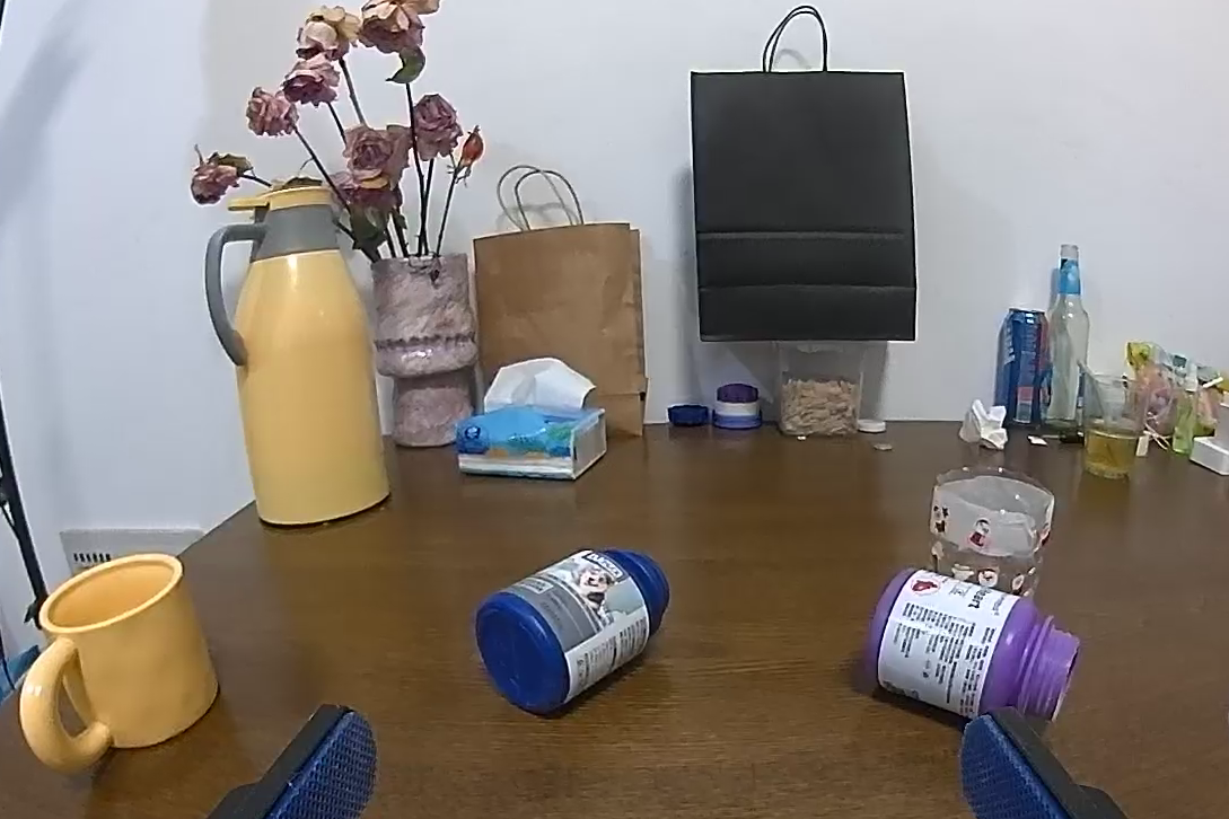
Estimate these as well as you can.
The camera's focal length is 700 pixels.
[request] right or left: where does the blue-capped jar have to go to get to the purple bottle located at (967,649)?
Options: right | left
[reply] right
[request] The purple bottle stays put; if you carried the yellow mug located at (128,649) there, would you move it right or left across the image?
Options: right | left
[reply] right
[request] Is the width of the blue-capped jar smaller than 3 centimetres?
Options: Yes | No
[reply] No
